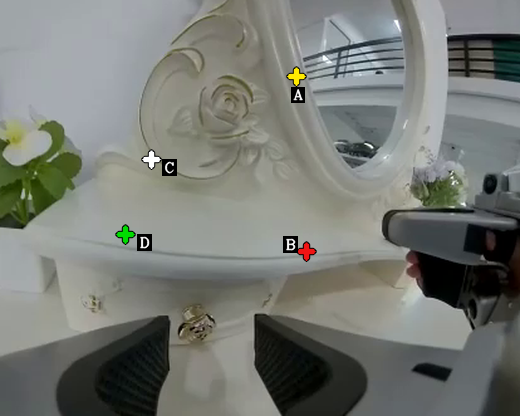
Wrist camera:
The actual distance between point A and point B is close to 19.6 centimetres.
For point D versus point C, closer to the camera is point D.
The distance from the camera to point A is 20.5 centimetres.
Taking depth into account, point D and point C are 11.3 centimetres apart.
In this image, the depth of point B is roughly 14.3 centimetres.
